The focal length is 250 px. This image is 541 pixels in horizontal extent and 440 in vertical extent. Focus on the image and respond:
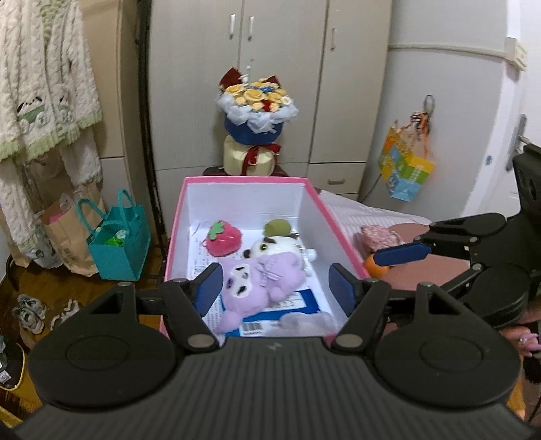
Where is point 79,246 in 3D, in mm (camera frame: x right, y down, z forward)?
(-781, 153, 792)

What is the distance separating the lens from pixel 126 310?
6.9 centimetres

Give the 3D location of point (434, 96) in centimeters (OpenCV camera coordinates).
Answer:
(61.9, -42.8, 75.5)

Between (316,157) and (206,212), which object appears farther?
(316,157)

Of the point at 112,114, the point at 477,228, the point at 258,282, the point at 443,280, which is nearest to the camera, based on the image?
the point at 477,228

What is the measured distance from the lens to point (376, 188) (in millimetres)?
1232

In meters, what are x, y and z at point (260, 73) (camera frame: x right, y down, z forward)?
(-0.050, -0.525, 0.885)

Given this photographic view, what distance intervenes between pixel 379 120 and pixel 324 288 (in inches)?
42.26

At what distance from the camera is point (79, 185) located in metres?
0.87

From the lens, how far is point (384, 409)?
0.04 meters

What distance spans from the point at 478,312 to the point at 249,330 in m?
0.23

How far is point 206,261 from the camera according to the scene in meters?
0.38

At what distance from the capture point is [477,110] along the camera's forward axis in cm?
56.2

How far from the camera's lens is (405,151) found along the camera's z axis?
32.37 inches

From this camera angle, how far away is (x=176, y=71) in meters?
0.79

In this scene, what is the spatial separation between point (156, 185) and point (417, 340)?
1.12 m

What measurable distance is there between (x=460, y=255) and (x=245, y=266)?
22.9cm

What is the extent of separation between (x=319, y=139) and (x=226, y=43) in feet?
1.93

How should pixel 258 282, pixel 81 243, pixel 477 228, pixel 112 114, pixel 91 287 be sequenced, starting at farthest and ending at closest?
pixel 91 287, pixel 112 114, pixel 81 243, pixel 258 282, pixel 477 228

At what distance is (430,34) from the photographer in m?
0.68

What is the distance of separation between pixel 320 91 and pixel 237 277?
3.085 feet

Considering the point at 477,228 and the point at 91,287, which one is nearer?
the point at 477,228

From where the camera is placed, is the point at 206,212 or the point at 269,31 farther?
the point at 269,31
